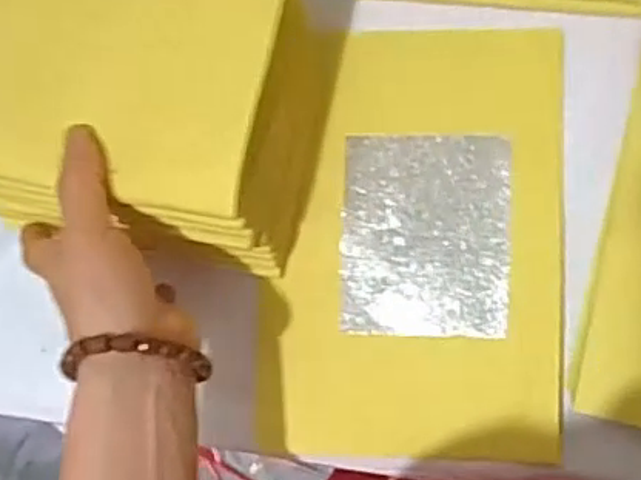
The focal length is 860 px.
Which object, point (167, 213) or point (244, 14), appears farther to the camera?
point (244, 14)

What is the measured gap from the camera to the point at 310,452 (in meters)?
0.46

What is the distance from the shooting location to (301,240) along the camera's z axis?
18.46 inches

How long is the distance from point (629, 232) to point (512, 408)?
107mm

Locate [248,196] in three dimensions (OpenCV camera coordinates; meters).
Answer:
(-0.033, -0.020, 0.402)

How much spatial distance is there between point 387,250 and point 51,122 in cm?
17.9

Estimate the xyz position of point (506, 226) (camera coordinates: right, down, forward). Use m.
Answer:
(0.098, -0.007, 0.448)

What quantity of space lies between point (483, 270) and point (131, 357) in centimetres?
19.0

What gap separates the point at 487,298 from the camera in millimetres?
444

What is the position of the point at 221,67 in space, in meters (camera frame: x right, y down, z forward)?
(-0.053, -0.092, 0.469)

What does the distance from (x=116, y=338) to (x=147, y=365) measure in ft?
0.05

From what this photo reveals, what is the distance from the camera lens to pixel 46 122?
43.0 cm

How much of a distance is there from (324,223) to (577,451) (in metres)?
0.18

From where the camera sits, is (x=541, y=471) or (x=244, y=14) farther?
(x=244, y=14)

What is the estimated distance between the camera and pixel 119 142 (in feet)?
1.48

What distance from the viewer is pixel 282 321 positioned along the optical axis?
46.5 centimetres

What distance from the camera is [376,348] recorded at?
0.45 meters

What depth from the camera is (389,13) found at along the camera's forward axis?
1.564 feet

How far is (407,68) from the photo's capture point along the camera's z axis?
1.541 ft

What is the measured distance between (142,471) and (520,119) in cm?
25.8
